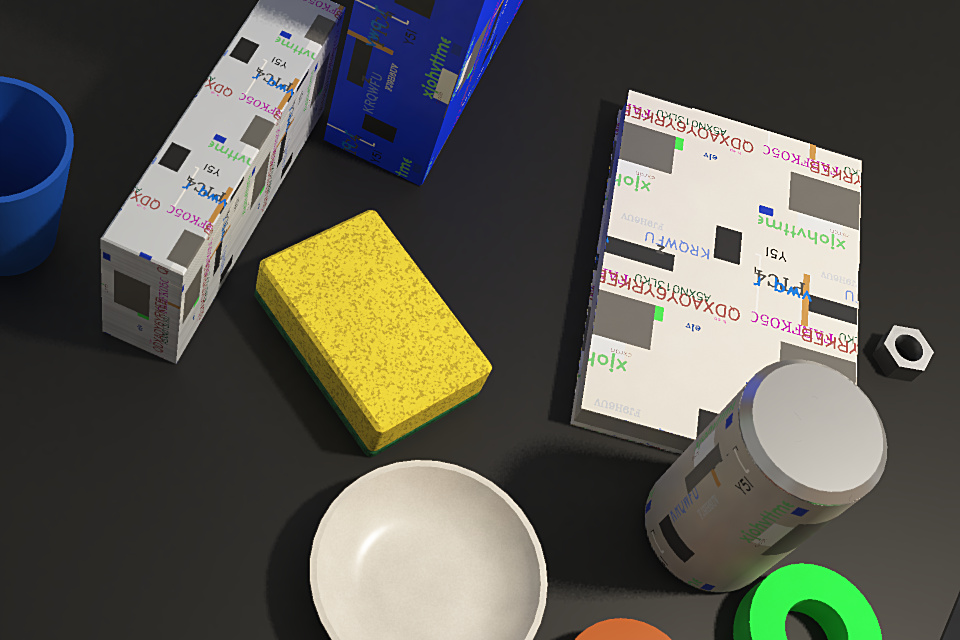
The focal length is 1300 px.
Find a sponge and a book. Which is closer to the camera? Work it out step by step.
Sponge: pixel (371, 331), depth: about 61.2 cm
Book: pixel (712, 270), depth: about 69.3 cm
Comparison: 61.2 < 69.3
Answer: sponge
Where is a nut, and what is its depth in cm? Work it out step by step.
Location: (910, 346)
Endpoints: (885, 333), (920, 373)
Size in pixels = sqrt((920 - 885)^2 + (373 - 333)^2) = 53 px
Physical size: about 2.8 cm
Distance from the camera = focal length * physical size / size in pixels = 1300 * 2.8 / 53 = 68.7 cm
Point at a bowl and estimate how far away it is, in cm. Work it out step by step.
Location: (427, 559)
Endpoints: (312, 550), (541, 550)
Size in pixels = 541 - 312 = 229 px
Physical size: about 10.3 cm
Distance from the camera = focal length * physical size / size in pixels = 1300 * 10.3 / 229 = 58.5 cm
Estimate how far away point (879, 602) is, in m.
0.641
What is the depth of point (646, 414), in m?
0.640
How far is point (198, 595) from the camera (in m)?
0.563
